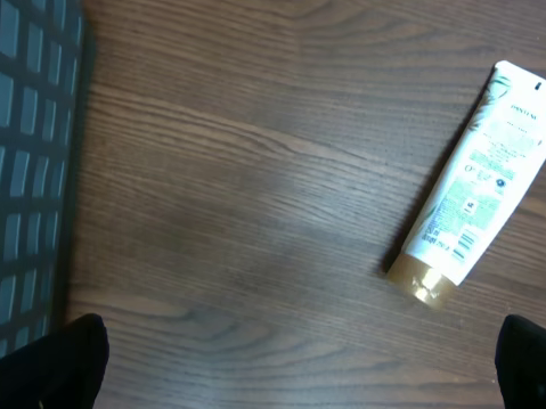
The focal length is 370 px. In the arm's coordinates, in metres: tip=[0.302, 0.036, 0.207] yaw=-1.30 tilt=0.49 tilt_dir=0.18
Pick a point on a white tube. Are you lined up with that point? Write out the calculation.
White tube: pixel (528, 111)
Spot straight below the gripper: (281, 253)
Gap right in the picture ≈ 0.192 m
Gap up in the picture ≈ 0.115 m
Picture right, in the arm's axes = (cos(yaw), sin(yaw)) = (cos(-1.30), sin(-1.30)) = (0.267, -0.964)
Picture up, in the arm's axes = (-sin(yaw), cos(yaw)) = (0.964, 0.267)
Move = gap right · picture right + gap up · picture up = 0.192 · (0.267, -0.964) + 0.115 · (0.964, 0.267) = (0.162, -0.154) m
New position = tip + move = (0.302, 0.036) + (0.162, -0.154) = (0.464, -0.118) m
Distance to move = √(0.162² + (-0.154)²) = 0.224 m
Lined up (within 0.02 m)? 0.224 ≥ 0.02, so no
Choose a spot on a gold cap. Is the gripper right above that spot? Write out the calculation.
Gold cap: pixel (420, 279)
Spot straight below the gripper: (281, 253)
Gap right in the picture ≈ 0.101 m
Gap up in the picture ≈ -0.014 m
Picture right, in the arm's axes = (cos(yaw), sin(yaw)) = (cos(-1.30), sin(-1.30)) = (0.267, -0.964)
Picture up, in the arm's axes = (-sin(yaw), cos(yaw)) = (0.964, 0.267)
Move = gap right · picture right + gap up · picture up = 0.101 · (0.267, -0.964) + (-0.014) · (0.964, 0.267) = (0.013, -0.101) m
New position = tip + move = (0.302, 0.036) + (0.013, -0.101) = (0.315, -0.065) m
Distance to move = √(0.013² + (-0.101)²) = 0.102 m
Lined up (within 0.02 m)? 0.102 ≥ 0.02, so no
